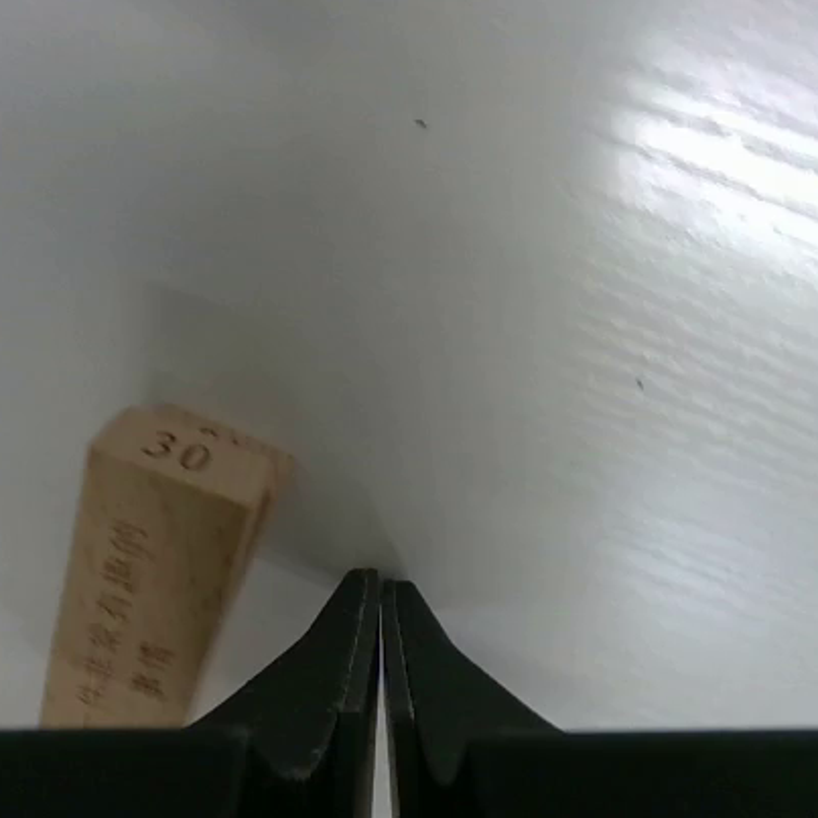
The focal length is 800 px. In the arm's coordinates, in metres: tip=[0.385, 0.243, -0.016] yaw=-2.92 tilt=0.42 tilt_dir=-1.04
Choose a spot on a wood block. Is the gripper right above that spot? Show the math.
Wood block: pixel (179, 488)
Where the gripper would land: (375, 594)
Gap right in the image ≈ -0.023 m
Gap up in the image ≈ 0.034 m
Image right, in the arm's axes = (cos(yaw), sin(yaw)) = (cos(-2.92), sin(-2.92)) = (-0.976, -0.220)
Image up, in the arm's axes = (-sin(yaw), cos(yaw)) = (0.220, -0.976)
Move = gap right × image right + gap up × image up = -0.023 × (-0.976, -0.220) + 0.034 × (0.220, -0.976) = (0.030, -0.028) m
Goal = tip + move = (0.385, 0.243) + (0.030, -0.028) = (0.415, 0.215) m
Length of the move = √(0.030² + (-0.028)²) = 0.041 m
Lined up (within 0.02 m)? 0.041 ≥ 0.02, so no
